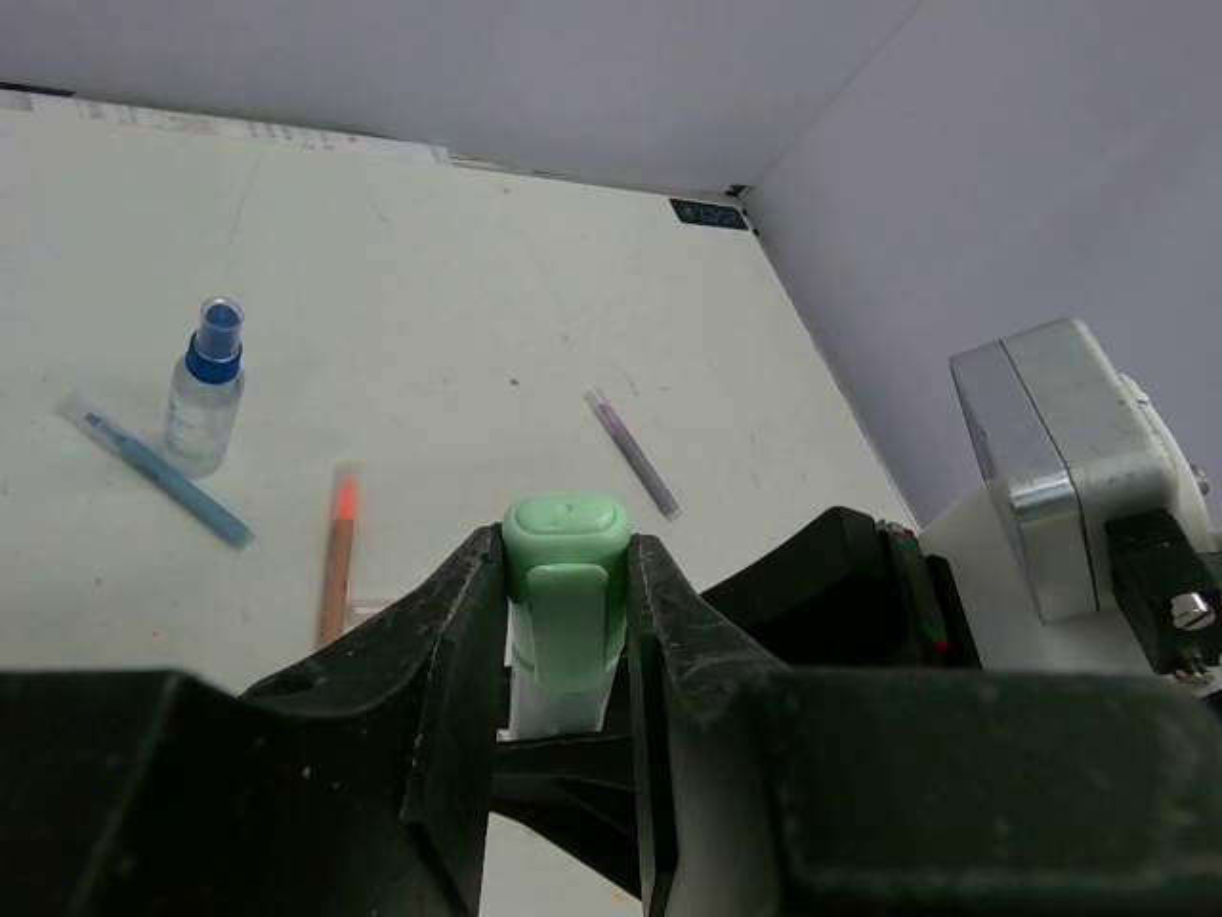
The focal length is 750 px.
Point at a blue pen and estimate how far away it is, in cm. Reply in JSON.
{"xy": [100, 428], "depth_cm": 39.3}
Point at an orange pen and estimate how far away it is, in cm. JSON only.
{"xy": [346, 476], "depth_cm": 45.9}
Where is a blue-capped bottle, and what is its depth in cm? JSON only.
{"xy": [210, 381], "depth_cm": 34.5}
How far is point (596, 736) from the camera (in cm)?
17.5
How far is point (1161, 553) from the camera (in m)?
0.108
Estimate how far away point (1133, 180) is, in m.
0.617
